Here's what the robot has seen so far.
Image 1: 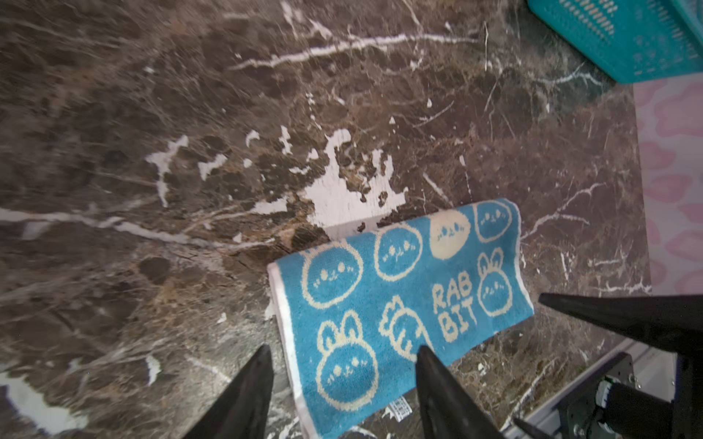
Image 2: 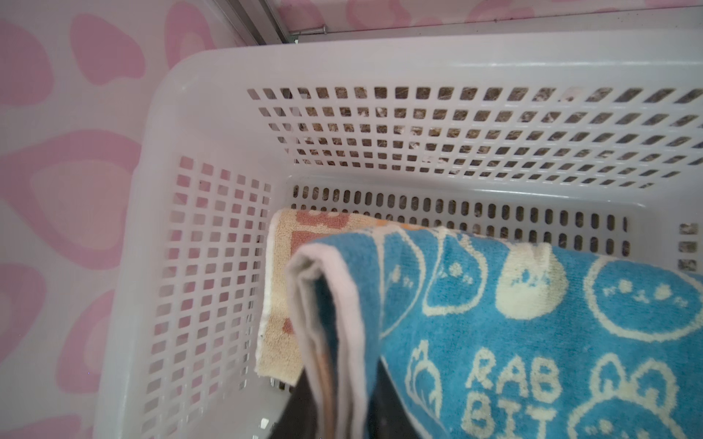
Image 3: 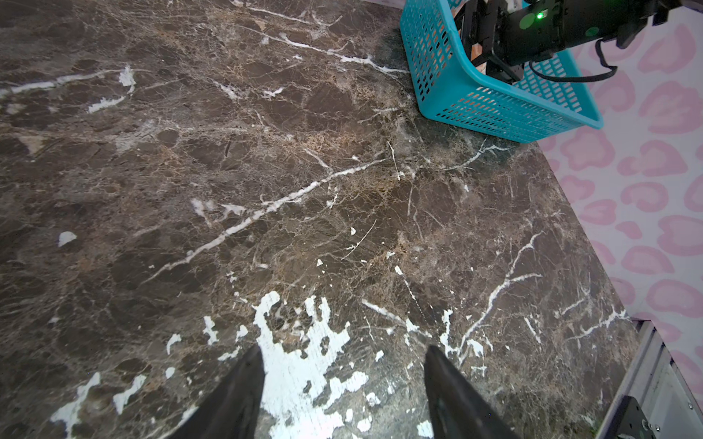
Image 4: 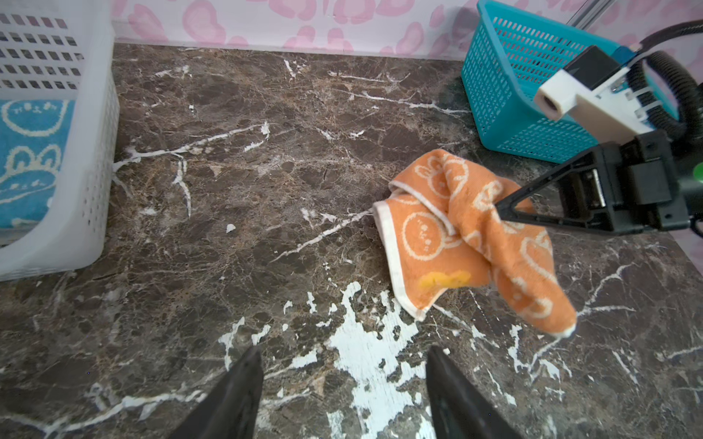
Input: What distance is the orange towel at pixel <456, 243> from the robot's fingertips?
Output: The gap is 20.4 cm.
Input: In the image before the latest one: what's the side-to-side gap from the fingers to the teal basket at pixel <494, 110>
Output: 22.7 cm to the right or so.
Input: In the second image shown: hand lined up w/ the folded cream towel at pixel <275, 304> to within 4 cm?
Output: no
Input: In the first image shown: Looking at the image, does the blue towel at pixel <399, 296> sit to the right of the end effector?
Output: yes
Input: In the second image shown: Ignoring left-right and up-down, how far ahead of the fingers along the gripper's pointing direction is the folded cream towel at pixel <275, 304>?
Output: It's 7.8 cm.
